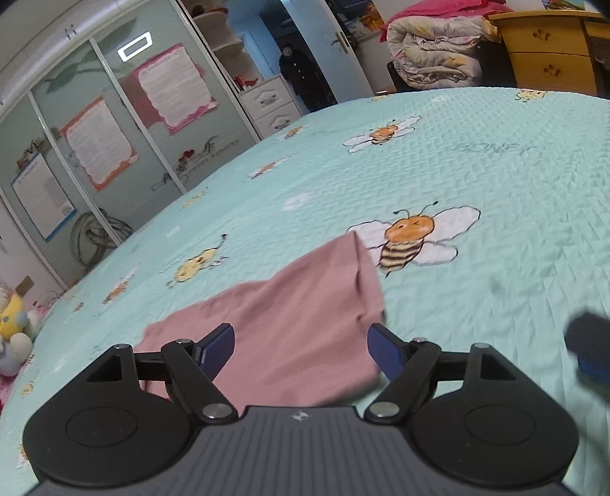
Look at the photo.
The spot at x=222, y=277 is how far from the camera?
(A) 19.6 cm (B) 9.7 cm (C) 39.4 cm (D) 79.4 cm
C
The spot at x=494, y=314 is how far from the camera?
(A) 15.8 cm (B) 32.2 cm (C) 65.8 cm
A
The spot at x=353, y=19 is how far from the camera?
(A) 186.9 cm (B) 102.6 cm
A
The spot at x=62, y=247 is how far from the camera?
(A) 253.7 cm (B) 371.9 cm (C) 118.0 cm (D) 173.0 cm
D
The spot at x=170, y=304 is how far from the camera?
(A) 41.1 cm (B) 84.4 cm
A
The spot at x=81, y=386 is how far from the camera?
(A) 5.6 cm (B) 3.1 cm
A
